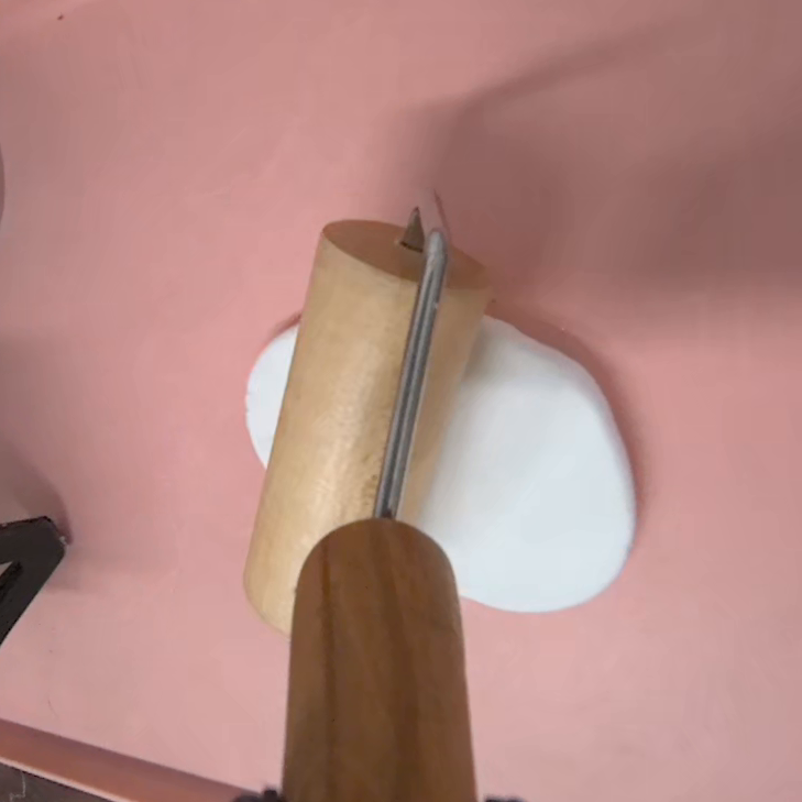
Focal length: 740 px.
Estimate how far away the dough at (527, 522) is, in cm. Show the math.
Real span ≈ 6.4 cm
Edge pixels: (502, 609), (575, 363)
Span in the image = √((575 − 502)² + (609 − 363)²) = 257 px
Depth = focal length × real span ÷ span in the image = 740 × 6.4 ÷ 257 = 18.4 cm
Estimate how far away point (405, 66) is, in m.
0.190
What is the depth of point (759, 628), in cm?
17.2
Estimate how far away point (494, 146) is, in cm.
18.3
